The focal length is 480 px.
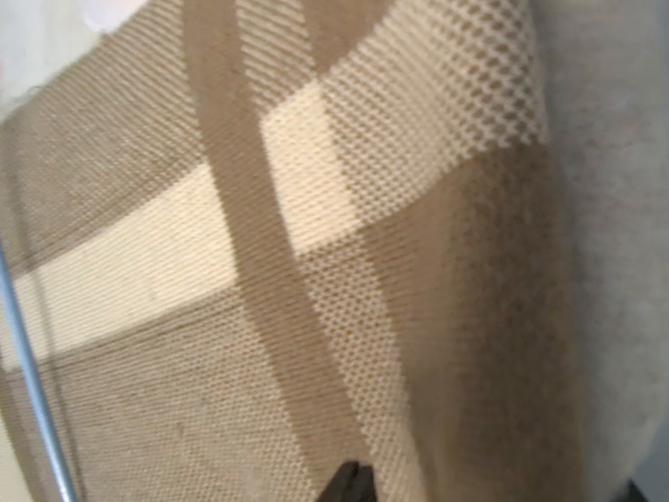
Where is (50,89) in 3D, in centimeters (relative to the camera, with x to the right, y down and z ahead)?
(-9.8, -5.6, 20.3)

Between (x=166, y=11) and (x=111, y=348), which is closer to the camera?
(x=166, y=11)

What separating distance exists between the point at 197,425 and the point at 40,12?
0.19 meters

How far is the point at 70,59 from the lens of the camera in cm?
23.7

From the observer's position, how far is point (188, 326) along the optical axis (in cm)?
16.5

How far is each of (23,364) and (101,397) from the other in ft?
0.16

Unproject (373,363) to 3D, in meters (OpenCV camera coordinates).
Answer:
(0.011, 0.025, 0.118)

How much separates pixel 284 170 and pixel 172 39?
0.06 metres

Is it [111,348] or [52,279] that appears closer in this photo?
[111,348]

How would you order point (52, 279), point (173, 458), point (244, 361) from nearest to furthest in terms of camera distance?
point (244, 361)
point (173, 458)
point (52, 279)

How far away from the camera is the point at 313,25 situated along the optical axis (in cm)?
10.5

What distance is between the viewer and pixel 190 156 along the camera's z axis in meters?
0.15

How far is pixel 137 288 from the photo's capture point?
0.18 metres

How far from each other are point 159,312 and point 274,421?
0.05 meters

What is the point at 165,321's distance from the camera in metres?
0.17

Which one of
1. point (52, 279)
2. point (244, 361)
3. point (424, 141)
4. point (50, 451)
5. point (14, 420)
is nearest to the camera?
point (424, 141)

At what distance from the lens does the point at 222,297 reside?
15.1cm

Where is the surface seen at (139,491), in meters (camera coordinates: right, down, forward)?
(-0.065, 0.079, 0.207)

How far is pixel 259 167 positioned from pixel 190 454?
0.10 metres

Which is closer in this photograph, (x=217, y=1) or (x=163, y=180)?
(x=217, y=1)

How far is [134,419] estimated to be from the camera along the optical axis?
199mm

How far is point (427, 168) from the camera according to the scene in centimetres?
8.8

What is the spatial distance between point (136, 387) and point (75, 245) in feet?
0.17
